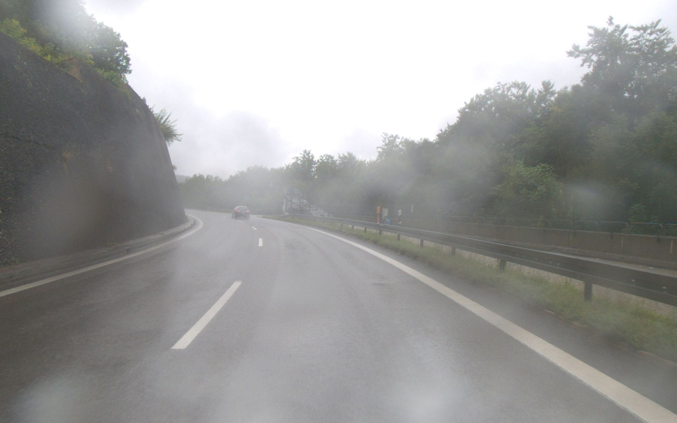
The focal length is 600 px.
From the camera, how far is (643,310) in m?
7.58

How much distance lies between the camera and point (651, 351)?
242 inches

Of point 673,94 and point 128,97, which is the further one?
point 673,94

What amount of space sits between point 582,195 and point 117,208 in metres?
28.1

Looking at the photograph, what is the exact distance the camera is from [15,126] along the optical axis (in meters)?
16.3

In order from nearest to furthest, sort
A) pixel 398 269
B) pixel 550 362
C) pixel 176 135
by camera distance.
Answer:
pixel 550 362, pixel 398 269, pixel 176 135

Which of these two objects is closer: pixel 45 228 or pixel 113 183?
pixel 45 228

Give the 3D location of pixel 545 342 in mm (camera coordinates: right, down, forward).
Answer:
(2379, 1437, 6826)

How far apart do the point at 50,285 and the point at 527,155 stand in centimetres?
4638

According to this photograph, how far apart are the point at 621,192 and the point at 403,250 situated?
1800 cm

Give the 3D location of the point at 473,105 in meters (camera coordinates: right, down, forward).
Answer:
(15.66, -11.72, 68.67)

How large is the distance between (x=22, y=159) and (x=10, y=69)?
8.62 ft

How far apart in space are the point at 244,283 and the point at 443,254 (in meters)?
7.30

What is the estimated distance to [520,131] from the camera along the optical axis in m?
62.2

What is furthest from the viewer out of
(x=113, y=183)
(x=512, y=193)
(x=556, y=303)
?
(x=512, y=193)

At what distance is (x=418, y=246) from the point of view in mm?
20887

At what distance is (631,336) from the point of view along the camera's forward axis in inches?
252

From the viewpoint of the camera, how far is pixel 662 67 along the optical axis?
1649 inches

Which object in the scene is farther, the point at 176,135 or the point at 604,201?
the point at 176,135

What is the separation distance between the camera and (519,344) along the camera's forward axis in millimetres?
6863

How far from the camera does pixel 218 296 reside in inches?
409

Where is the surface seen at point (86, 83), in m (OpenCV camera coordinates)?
(-10.24, -4.97, 24.35)

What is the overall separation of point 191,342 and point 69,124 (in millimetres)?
16243
